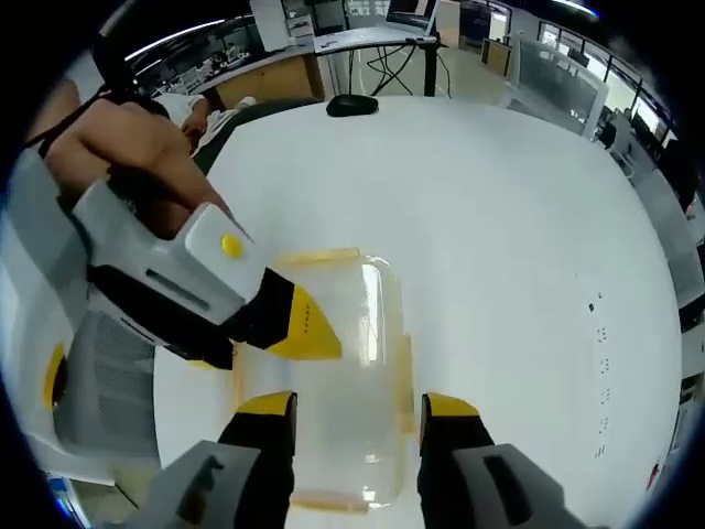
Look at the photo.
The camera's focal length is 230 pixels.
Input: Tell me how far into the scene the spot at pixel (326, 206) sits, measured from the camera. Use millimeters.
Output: About 274 millimeters from the camera.
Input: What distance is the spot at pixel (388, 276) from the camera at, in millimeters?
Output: 230 millimeters, roughly.
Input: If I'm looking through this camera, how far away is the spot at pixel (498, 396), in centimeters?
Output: The spot at pixel (498, 396) sits about 17 centimeters away.
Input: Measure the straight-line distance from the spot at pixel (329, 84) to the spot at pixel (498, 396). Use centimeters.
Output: My estimate is 202 centimeters.
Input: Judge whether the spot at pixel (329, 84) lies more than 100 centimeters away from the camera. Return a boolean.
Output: True
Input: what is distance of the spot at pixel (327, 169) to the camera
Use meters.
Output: About 0.30 meters from the camera.
